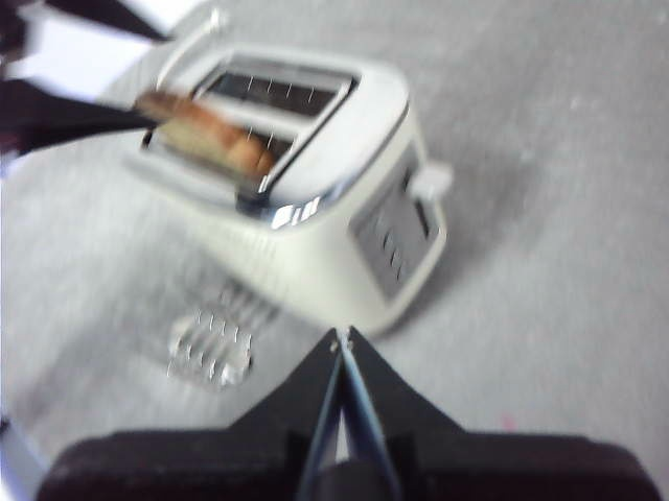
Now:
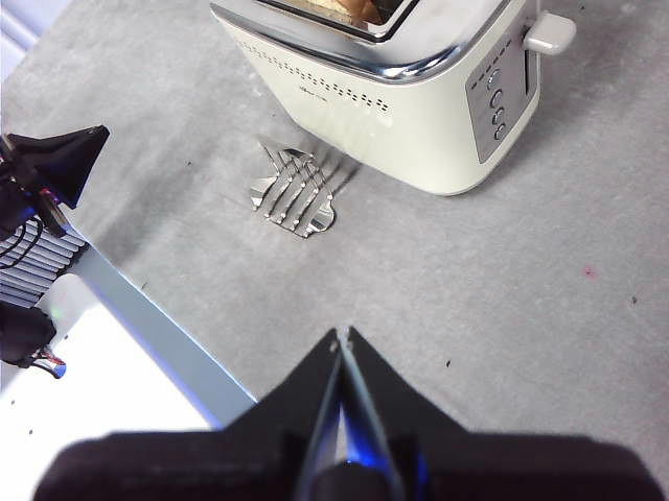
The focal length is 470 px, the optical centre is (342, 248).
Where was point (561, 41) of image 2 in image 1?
[439, 188]
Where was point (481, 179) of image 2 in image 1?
[391, 321]
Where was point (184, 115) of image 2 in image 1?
[115, 262]
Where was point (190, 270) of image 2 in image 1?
[91, 432]
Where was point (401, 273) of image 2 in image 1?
hidden
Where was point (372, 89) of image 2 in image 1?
[256, 235]
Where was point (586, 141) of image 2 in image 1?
[497, 280]
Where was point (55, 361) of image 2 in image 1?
out of view
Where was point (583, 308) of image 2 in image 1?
hidden
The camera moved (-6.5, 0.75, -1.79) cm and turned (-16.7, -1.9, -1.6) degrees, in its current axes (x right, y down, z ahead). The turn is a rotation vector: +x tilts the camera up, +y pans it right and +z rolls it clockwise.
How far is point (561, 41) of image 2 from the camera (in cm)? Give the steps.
Match in image 1: (439, 188)
Lens distortion: small
With the camera's turn undone = (439, 188) rotated by (16.7, 1.9, 1.6) degrees = (468, 41)
Disparity in x = 468 - 561 = -93 px
Pixels from centre = 468 - 342 = 126 px
Depth = (focal length * move right - pixels from centre * move ahead) / disparity = (470 * (-6.5) - 126 * (-1.79)) / (-93) = (-3055 - (-225.54)) / (-93) = -2829.46 / (-93) = 30.4 cm
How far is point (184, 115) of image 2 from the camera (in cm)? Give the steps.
Match in image 1: (115, 262)
Lens distortion: small
With the camera's turn undone = (115, 262) rotated by (16.7, 1.9, 1.6) degrees = (128, 117)
Disparity in x = 128 - 184 = -56 px
Pixels from centre = 128 - 342 = -214 px
Depth = (focal length * move right - pixels from centre * move ahead) / disparity = (470 * (-6.5) - (-214) * (-1.79)) / (-56) = (-3055 - 383.06) / (-56) = -3438.06 / (-56) = 61.4 cm
